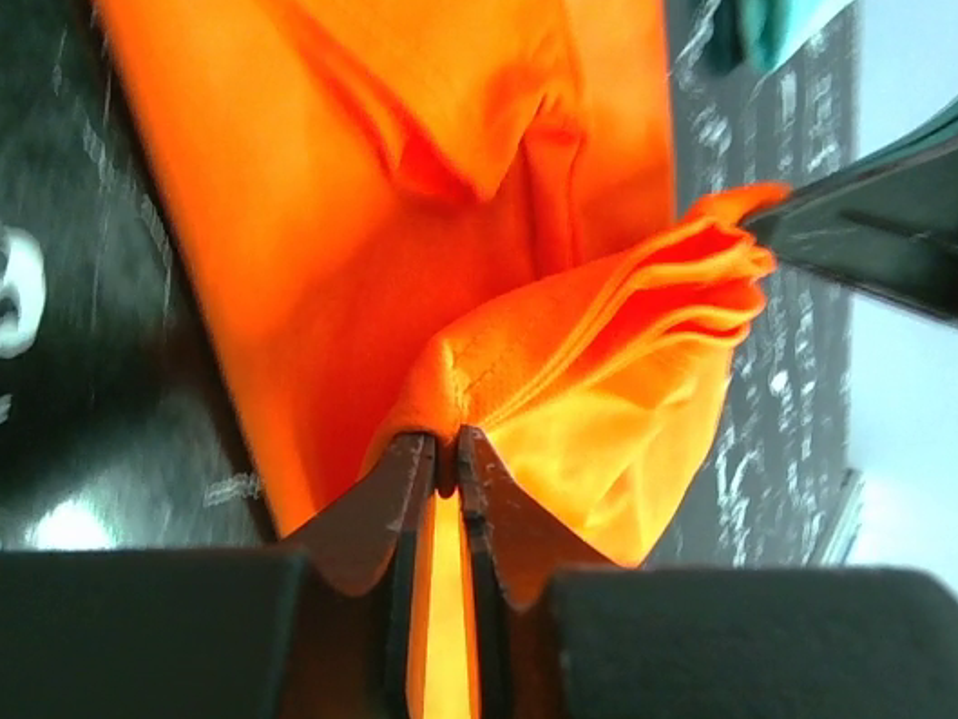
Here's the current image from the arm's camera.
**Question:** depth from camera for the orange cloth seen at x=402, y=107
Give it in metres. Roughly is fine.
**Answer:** 0.17

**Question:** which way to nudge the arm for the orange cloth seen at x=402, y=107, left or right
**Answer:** left

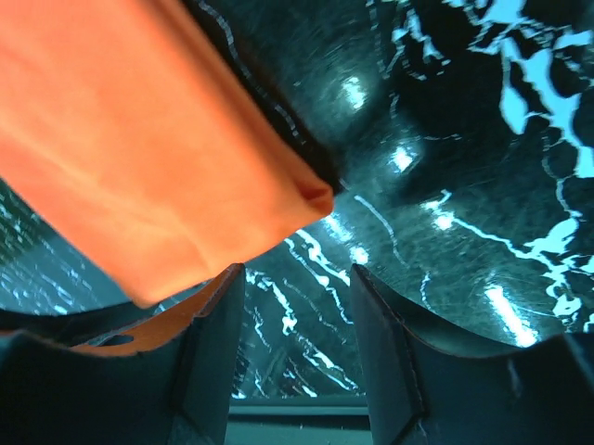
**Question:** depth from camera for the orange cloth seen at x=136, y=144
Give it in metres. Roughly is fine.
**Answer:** 0.18

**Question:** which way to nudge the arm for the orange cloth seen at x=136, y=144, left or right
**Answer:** left

